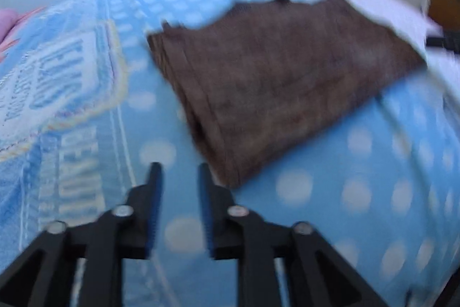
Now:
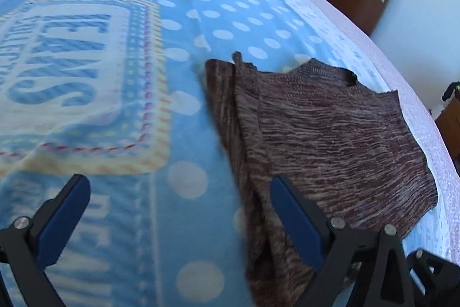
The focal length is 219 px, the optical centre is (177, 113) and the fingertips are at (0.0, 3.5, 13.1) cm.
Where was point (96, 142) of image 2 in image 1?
[86, 104]
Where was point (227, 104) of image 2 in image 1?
[162, 54]
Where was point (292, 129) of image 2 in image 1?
[217, 49]
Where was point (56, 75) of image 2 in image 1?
[57, 85]
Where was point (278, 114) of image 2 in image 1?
[203, 45]
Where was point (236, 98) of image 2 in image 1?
[164, 48]
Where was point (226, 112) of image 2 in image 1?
[162, 58]
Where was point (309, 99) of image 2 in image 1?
[235, 27]
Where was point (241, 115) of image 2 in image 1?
[169, 56]
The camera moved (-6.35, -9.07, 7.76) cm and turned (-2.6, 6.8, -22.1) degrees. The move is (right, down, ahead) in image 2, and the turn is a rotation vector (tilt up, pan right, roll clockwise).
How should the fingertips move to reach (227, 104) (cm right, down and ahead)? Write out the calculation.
In image 1: (162, 54)
Lens distortion: small
Corrected for the turn = (162, 54) rotated by (2.6, -6.8, 22.1) degrees = (162, 36)
Shift in y = 36 - 104 = -68 px
Pixels from centre = 36 - 113 = -77 px
Depth = (focal length · move down - pixels from centre · move ahead) / shift = (219 · (-9.07) - (-77) · 7.76) / (-68) = (-1986.33 - (-597.52)) / (-68) = -1388.81 / (-68) = 20.4 cm
Right of the camera = (x - centre x) · depth / focal length = (227 - 177) · 20.4 / 219 = 4.7 cm
Down from the camera = (y - centre y) · depth / focal length = (104 - 113) · 20.4 / 219 = -0.8 cm
Offset = (right, down, depth) - fingertips = (4.7, -0.8, 20.4) - (0.0, 3.5, 13.1) = (4.7, -4.3, 7.3) cm
Would the fingertips close on that exact spot? no
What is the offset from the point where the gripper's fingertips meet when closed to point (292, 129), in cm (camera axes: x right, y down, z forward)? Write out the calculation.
In image 1: (217, 49)
Lens distortion: too large to triangulate
Estimated depth ≈ 19.3 cm
Right of the camera ≈ 11.3 cm
Down from the camera ≈ 1.6 cm
Offset = (right, down, depth) - fingertips = (11.3, 1.6, 19.3) - (0.0, 3.5, 13.1) = (11.3, -1.9, 6.2) cm
Would the fingertips close on that exact spot? no
